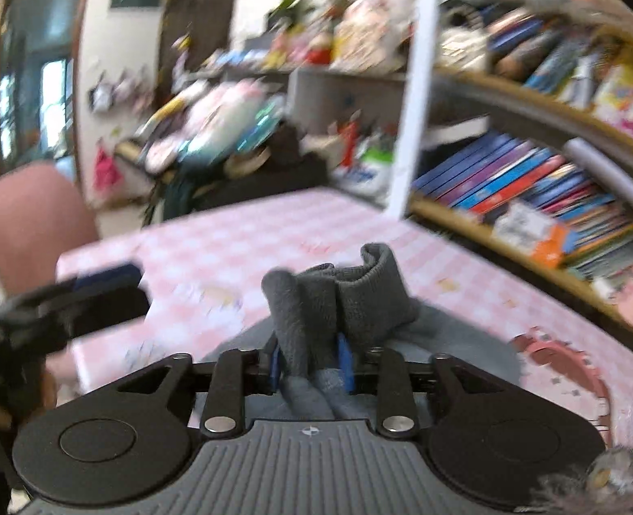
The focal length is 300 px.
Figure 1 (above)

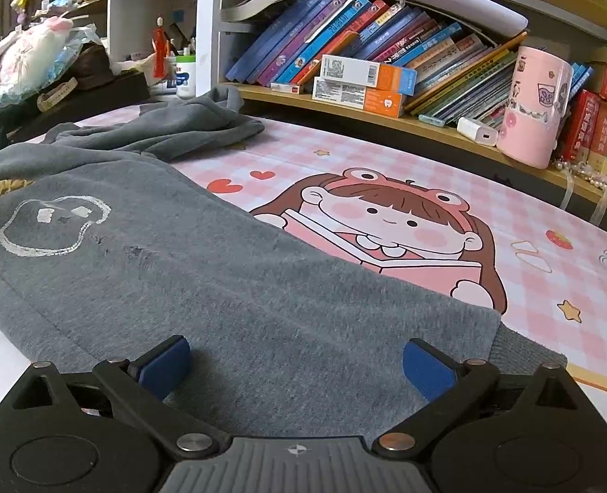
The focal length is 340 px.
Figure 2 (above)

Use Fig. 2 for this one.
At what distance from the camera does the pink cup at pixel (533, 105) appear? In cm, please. approximately 35.3 centimeters
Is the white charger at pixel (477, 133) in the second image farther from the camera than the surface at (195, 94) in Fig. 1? no
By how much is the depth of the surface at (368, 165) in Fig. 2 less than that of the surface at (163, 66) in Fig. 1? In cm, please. 142.2 centimeters
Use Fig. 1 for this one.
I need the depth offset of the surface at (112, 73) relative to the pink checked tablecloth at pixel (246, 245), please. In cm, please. approximately 122.6 centimeters
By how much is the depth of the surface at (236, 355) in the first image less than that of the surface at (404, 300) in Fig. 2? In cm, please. 7.5 centimeters
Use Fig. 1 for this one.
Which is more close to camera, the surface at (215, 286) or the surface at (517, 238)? the surface at (215, 286)
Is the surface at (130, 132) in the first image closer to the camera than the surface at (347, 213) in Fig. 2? no
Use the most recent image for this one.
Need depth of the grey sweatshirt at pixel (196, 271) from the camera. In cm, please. approximately 16.8 centimeters
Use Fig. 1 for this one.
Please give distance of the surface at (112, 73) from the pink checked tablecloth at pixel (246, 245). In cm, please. approximately 242.9 centimeters
